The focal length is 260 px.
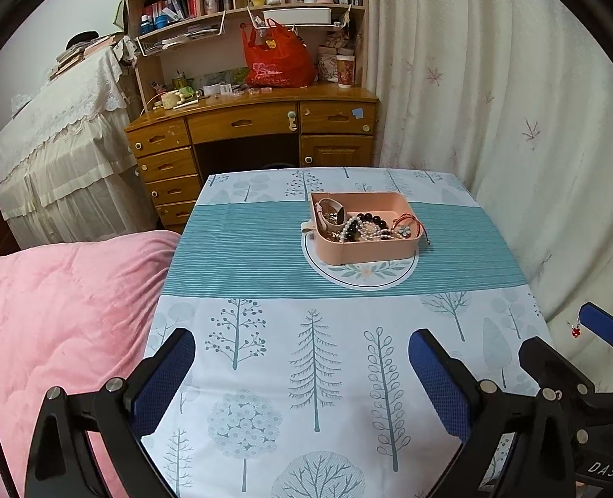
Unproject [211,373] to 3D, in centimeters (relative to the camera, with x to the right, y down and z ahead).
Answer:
(-12.1, 15.8, 28.1)

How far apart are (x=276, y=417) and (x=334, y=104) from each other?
43.02 inches

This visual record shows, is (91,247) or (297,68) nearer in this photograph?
(91,247)

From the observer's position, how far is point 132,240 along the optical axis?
63.8cm

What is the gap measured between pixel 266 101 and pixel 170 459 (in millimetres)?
1146

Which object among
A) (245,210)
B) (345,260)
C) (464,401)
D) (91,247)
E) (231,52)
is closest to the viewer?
(464,401)

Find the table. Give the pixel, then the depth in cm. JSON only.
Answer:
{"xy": [300, 392], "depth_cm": 26.7}

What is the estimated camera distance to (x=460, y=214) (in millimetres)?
492

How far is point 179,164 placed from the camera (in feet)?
3.60

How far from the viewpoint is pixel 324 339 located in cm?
31.5

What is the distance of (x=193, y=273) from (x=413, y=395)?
0.38 metres

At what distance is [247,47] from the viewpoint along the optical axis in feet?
2.97

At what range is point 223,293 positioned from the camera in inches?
14.39

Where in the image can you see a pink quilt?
[60, 317]

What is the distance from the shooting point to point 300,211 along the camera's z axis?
1.618ft

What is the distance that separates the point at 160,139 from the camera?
983 mm

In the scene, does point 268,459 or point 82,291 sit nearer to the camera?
point 268,459

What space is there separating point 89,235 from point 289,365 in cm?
163.7

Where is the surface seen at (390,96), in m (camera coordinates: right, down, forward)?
(0.336, -0.608, 0.847)
